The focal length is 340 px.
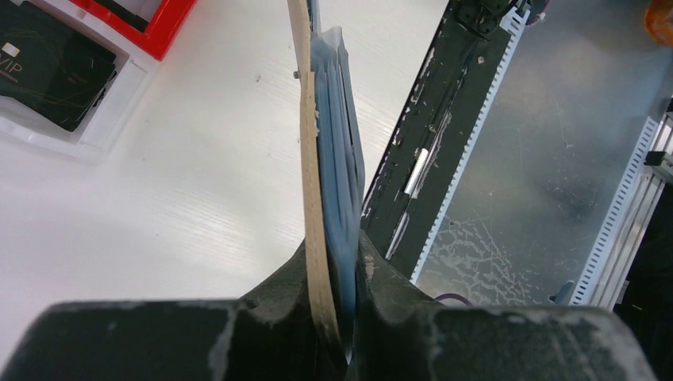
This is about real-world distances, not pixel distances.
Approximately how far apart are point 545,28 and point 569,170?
239 millimetres

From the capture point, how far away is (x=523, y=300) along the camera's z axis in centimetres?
59.4

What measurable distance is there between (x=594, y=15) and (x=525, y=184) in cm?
30.5

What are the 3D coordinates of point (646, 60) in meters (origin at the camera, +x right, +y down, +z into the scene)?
(0.555, -0.238, 0.619)

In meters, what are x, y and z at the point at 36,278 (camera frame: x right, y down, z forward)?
(-0.326, 0.093, 0.363)

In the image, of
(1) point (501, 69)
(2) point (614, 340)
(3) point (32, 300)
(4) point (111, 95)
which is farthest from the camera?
(1) point (501, 69)

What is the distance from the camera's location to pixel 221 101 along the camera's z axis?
40.0 centimetres

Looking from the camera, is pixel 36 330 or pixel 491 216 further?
pixel 491 216

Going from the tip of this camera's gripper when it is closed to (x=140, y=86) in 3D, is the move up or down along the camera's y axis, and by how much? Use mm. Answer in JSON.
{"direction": "up", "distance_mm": 125}

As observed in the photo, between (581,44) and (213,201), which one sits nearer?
(213,201)

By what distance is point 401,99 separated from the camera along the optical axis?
18.67 inches

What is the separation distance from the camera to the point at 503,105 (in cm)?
53.0

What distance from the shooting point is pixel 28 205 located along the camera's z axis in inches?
13.91

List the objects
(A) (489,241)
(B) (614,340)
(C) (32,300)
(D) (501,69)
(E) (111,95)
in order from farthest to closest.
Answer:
(A) (489,241)
(D) (501,69)
(C) (32,300)
(E) (111,95)
(B) (614,340)

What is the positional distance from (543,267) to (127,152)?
65.7cm

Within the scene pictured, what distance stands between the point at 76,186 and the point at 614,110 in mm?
824

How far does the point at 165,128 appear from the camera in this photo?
15.14 inches

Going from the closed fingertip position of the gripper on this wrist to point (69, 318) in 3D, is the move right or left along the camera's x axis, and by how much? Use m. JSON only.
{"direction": "left", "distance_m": 0.024}

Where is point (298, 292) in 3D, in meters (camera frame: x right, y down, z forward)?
(-0.010, 0.024, 0.081)

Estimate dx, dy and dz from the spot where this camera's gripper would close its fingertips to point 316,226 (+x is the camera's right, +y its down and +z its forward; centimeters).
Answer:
(-0.4, -1.0, -6.7)

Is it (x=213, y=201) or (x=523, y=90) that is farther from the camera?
(x=523, y=90)

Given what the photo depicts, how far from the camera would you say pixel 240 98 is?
0.406m

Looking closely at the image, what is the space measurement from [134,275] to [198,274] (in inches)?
2.73

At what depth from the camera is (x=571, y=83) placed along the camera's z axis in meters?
0.568

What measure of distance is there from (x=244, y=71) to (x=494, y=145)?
38.3 cm

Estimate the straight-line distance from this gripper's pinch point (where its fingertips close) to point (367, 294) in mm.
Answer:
70

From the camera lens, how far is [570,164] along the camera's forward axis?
59.1 cm
